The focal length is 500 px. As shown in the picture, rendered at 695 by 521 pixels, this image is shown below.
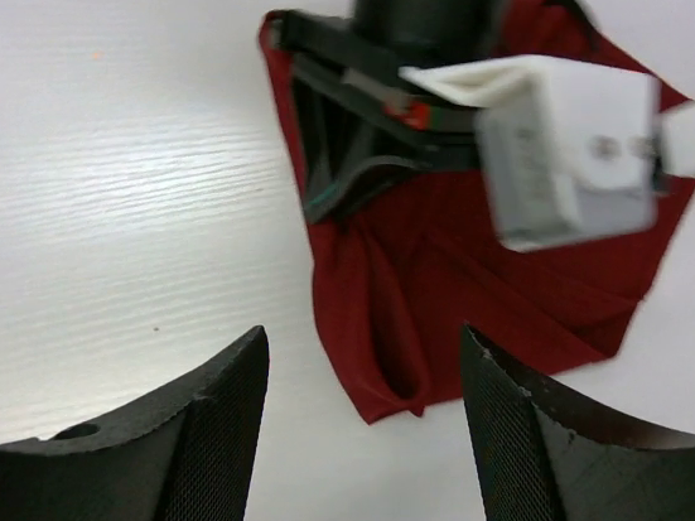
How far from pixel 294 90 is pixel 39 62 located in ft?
0.536

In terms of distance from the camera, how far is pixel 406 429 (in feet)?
0.936

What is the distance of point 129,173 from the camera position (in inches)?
11.16

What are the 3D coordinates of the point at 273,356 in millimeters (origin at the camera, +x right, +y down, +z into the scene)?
(-42, 55, 281)

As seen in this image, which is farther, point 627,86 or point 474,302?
point 474,302

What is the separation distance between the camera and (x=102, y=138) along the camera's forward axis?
28.4 cm

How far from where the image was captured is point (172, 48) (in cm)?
29.5

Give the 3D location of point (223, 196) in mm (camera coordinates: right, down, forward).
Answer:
(-71, -37, 289)

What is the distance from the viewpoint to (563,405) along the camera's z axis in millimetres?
90

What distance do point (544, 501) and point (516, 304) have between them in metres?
0.235

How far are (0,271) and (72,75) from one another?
0.381 feet

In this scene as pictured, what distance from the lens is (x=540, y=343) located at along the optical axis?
30.0 centimetres

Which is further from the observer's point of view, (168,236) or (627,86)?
(168,236)

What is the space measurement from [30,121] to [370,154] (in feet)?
0.681

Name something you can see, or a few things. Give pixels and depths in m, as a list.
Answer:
- napkin (496, 300): 0.299 m
- table (119, 162): 0.284 m

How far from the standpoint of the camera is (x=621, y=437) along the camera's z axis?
2.89 inches

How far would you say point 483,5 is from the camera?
0.173 metres

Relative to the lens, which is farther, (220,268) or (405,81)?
(220,268)
